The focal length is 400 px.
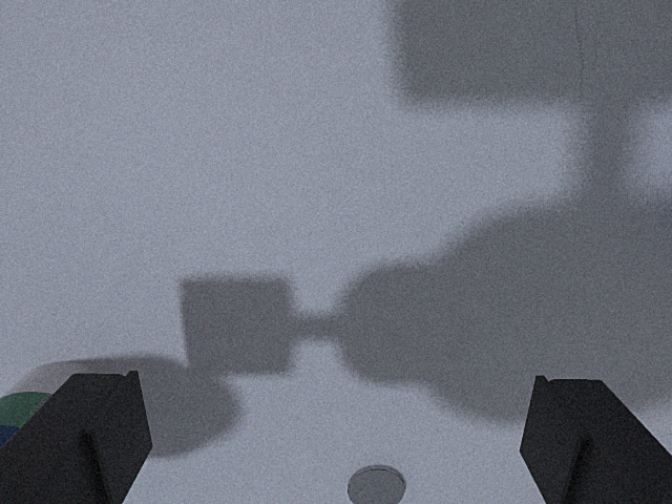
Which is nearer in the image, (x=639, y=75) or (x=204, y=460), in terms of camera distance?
(x=639, y=75)

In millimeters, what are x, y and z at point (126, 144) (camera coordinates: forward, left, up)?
(111, 58, 30)

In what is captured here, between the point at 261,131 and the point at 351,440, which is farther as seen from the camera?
the point at 351,440

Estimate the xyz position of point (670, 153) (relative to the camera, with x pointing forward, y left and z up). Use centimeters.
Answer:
(11.2, -9.3, 2.7)

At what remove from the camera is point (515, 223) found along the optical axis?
0.390ft

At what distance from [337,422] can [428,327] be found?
4.9 centimetres

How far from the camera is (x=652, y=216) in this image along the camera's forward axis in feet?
0.39

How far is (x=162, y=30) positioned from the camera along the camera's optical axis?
10.2 centimetres

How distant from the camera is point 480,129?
110mm

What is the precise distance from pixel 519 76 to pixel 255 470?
15.6 centimetres

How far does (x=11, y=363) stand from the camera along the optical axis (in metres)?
0.13

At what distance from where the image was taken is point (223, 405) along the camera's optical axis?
0.461 feet

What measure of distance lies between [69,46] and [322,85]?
0.213ft

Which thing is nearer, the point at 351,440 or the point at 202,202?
the point at 202,202

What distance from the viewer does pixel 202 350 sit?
133 millimetres

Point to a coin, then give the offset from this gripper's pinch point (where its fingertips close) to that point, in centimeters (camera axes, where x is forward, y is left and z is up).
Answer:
(376, 486), offset (5.2, -1.5, -4.8)

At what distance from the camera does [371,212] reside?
0.12 m

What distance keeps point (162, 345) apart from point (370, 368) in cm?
6.9
